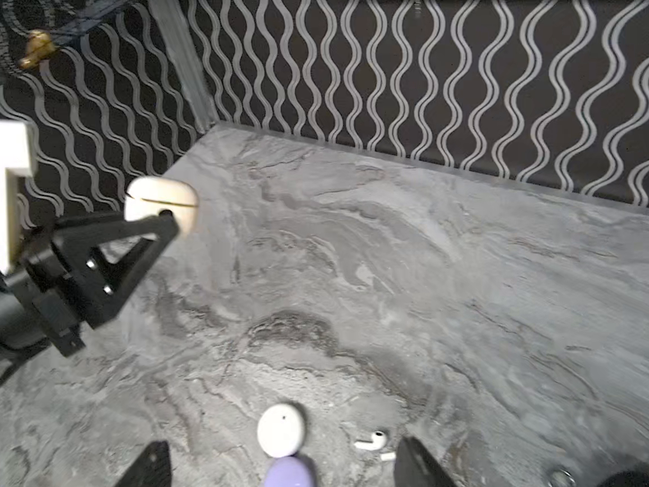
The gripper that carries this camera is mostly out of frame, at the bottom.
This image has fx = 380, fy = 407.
The TCP must translate sideways to align with the white earbud located at [375, 442], by 9.5cm right.
Ignoring sideways offset, the white earbud located at [375, 442] is ahead of the fingertips along the gripper's pointing direction by 18.6cm.
